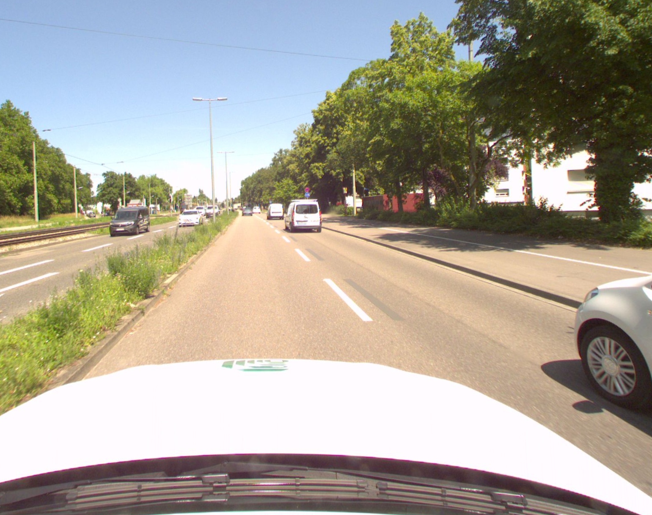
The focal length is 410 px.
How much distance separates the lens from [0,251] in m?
15.6

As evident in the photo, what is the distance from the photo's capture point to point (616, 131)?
40.3ft

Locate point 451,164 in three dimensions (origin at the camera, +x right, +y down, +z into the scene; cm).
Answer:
(712, -544, 2537)

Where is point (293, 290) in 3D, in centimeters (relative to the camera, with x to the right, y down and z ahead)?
(-63, 58, 753)

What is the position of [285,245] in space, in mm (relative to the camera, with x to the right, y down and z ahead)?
(-1610, -442, 15642)

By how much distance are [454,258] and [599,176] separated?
18.9 ft

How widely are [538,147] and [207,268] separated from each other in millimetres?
18497

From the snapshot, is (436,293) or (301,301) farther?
(436,293)

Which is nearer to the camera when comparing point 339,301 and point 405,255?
point 339,301

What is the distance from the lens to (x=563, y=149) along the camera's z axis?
13.8 m

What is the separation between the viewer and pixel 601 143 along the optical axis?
1249 centimetres

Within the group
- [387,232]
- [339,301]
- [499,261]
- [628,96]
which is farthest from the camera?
[387,232]

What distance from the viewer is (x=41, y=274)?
378 inches

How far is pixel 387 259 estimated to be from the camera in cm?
1187

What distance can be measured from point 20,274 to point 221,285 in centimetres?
606

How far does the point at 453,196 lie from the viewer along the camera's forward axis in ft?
80.8

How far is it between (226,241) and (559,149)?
12290mm

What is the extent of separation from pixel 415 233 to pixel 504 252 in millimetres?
7036

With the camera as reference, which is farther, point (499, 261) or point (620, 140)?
point (620, 140)

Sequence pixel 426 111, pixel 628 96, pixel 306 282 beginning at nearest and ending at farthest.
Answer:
pixel 306 282
pixel 628 96
pixel 426 111

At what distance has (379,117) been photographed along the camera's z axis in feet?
87.7

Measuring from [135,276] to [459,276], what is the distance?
653 centimetres

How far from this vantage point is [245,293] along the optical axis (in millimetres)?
7142
